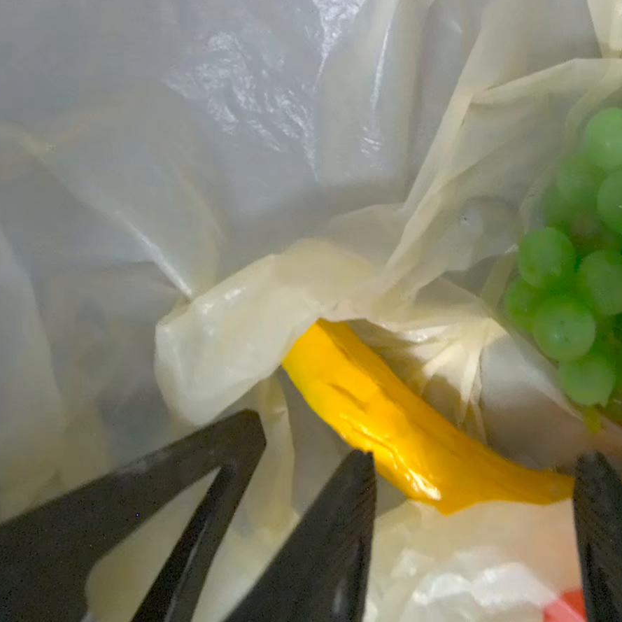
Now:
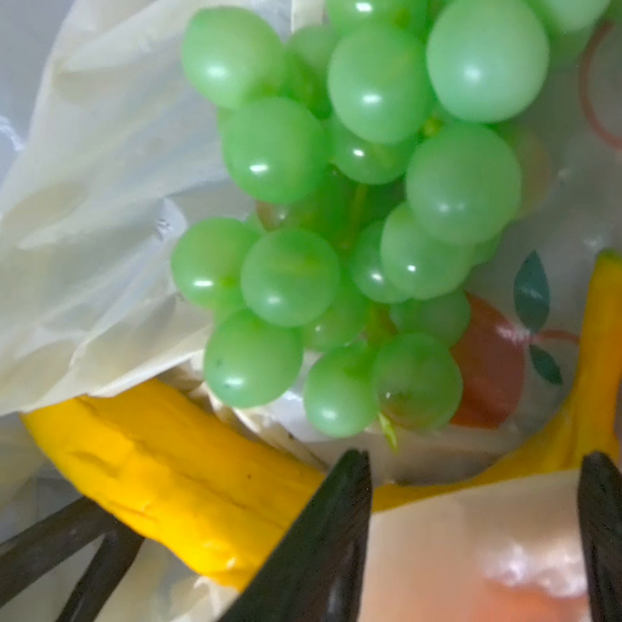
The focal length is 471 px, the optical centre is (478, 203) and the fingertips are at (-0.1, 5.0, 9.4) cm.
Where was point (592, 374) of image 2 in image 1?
out of view
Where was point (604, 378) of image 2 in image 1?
out of view
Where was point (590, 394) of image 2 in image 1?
out of view
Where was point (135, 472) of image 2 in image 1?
[380, 410]
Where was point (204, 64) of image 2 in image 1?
[606, 138]
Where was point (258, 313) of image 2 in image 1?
[596, 299]
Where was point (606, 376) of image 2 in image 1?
out of view
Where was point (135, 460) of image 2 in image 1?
[379, 401]
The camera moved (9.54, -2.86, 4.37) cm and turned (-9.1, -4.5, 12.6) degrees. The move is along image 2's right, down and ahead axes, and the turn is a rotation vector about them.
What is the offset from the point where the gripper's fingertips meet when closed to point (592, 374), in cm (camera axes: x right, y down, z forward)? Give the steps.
Same point in image 1: out of view, so can't triangulate
Estimated depth: about 11.9 cm
Right of the camera: about 2.9 cm
Down from the camera: about 4.1 cm
From the fingertips = (right, down, depth) - fingertips = (2.9, 4.1, 11.9) - (-0.1, 5.0, 9.4) = (3.0, -0.9, 2.5) cm
Between the fingers? no
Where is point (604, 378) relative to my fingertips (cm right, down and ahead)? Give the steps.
Same point in image 1: out of view, so can't triangulate
Estimated depth: about 11.7 cm
Right of the camera: about 3.1 cm
Down from the camera: about 4.1 cm
From the fingertips = (right, down, depth) - fingertips = (3.1, 4.1, 11.7) - (-0.1, 5.0, 9.4) = (3.2, -0.9, 2.3) cm
Between the fingers? no
